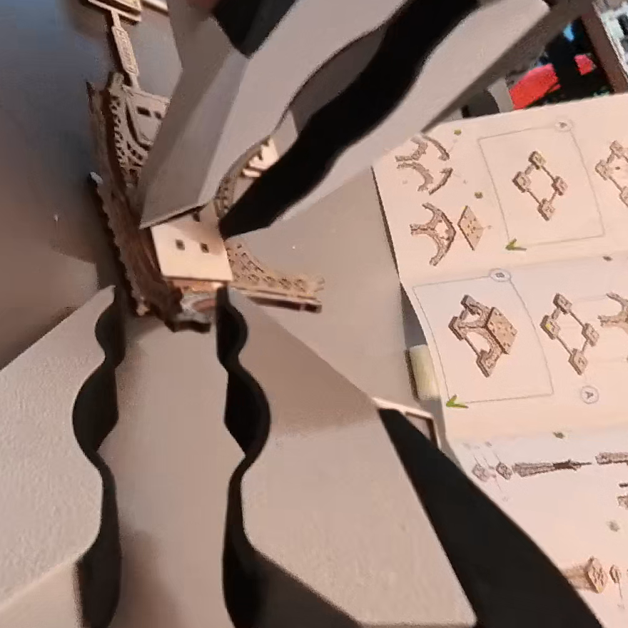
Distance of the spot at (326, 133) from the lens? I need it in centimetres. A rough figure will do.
approx. 17cm
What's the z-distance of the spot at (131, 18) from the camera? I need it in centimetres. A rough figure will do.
approx. 21cm
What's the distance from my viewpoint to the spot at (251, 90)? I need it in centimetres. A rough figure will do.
approx. 13cm
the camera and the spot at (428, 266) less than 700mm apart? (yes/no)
yes
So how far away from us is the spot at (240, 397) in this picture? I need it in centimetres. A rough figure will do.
approx. 10cm
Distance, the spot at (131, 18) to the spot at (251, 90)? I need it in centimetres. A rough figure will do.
approx. 12cm
